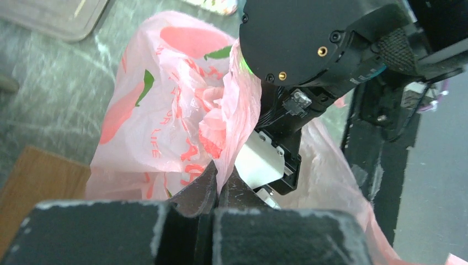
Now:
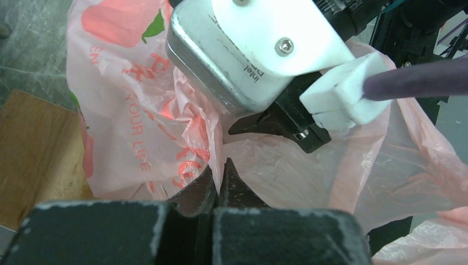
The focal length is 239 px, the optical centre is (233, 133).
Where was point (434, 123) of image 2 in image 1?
[405, 165]
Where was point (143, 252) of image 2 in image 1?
on the gripper
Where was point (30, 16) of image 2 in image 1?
[38, 71]
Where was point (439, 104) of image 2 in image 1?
[407, 149]
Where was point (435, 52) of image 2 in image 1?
[402, 105]
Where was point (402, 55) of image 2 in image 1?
[378, 109]
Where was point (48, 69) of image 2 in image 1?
[59, 124]
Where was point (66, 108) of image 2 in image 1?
[79, 162]
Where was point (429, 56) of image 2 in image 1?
[398, 108]
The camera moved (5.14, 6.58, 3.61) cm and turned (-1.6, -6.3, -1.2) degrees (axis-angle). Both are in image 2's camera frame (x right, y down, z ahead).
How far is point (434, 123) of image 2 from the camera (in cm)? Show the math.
Match in image 1: (405, 165)
Lens distortion: small
Corrected for the turn = (405, 165) rotated by (1.6, 6.3, 1.2) degrees = (447, 165)
Shift in y = 165 - 123 = 42 px
Pixels from centre = 165 - 133 = 32 px
Depth = (focal length × move down - pixels from centre × move ahead) / shift = (239 × 6.58 - 32 × 3.61) / 42 = (1572.62 - 115.52) / 42 = 1457.1 / 42 = 34.7 cm
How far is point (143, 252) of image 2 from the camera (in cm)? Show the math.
Match in image 1: it moves with the camera, so can't triangulate
Depth by eye ≈ 3.0 cm
